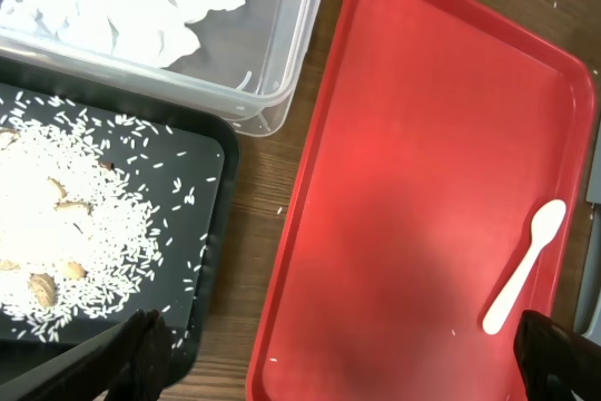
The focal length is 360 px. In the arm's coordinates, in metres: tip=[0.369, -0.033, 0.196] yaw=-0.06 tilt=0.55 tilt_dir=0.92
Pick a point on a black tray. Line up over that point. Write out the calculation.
Black tray: at (200, 128)
Spot straight below the gripper: (259, 240)
Error right in the picture: about -0.044 m
Error up in the picture: about 0.085 m
Picture right, in the arm's axes = (cos(yaw), sin(yaw)) = (cos(-0.06), sin(-0.06)) = (0.998, -0.060)
Picture up, in the arm's axes = (-sin(yaw), cos(yaw)) = (0.060, 0.998)
Move = error right * picture right + error up * picture up = -0.044 * (0.998, -0.060) + 0.085 * (0.060, 0.998) = (-0.039, 0.087) m
Goal = tip + move = (0.369, -0.033) + (-0.039, 0.087) = (0.330, 0.054) m
Length of the move = sqrt((-0.039)^2 + 0.087^2) = 0.095 m
Lined up to begin with (within 0.02 m)? 0.095 >= 0.02, so no
